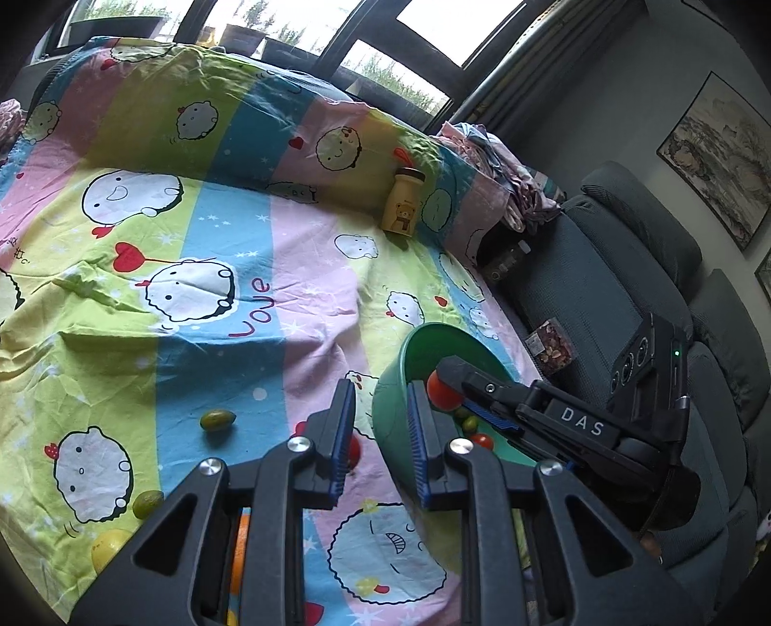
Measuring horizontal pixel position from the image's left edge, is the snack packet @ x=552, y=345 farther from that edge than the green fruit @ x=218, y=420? yes
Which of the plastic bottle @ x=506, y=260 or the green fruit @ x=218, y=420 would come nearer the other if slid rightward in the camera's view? the green fruit
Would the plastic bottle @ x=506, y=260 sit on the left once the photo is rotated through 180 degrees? yes
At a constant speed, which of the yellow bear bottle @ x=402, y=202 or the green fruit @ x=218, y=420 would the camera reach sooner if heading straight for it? the green fruit
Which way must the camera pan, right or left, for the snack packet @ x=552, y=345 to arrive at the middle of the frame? right
